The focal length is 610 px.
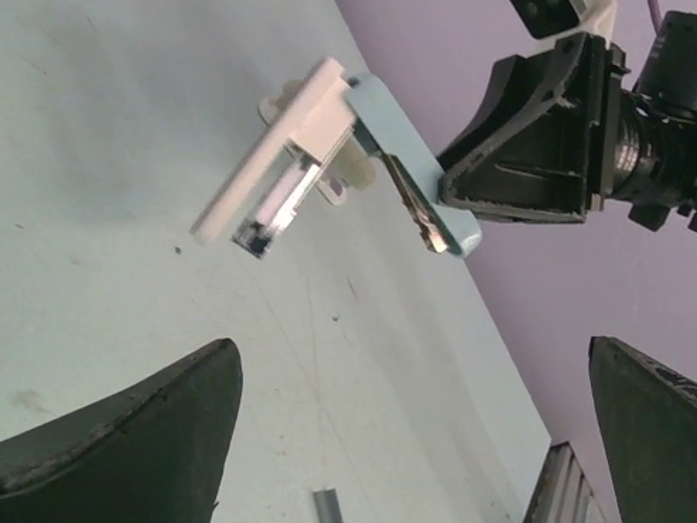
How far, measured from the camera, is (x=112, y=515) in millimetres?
90

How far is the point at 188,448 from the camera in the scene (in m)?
0.118

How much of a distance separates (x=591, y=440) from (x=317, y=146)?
0.679 m

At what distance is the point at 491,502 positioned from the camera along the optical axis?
0.523 metres

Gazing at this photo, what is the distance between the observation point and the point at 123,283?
11.95 inches

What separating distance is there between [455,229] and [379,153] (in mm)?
53

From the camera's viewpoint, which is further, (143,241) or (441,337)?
(441,337)

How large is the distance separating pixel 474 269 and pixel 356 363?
1.376ft

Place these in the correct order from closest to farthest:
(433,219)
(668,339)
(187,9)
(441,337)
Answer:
(433,219)
(187,9)
(441,337)
(668,339)

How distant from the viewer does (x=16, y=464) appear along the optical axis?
0.079m

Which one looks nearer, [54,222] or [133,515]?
[133,515]

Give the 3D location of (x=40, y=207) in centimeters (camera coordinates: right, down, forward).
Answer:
(-13.5, -2.4, 28.5)

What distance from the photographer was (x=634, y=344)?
74.5 cm

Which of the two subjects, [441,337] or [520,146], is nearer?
[520,146]

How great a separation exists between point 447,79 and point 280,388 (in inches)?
22.65

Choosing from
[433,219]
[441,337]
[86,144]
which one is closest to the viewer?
[433,219]

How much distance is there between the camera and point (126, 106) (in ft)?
1.200

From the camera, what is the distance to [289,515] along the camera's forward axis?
320 mm

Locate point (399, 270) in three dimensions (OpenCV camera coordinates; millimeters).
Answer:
(51, 9, 589)

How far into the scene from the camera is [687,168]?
1.175ft

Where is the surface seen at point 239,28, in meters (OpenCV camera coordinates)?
(-0.091, -0.199, 0.538)

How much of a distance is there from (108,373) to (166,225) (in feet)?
0.330

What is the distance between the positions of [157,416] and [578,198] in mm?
262
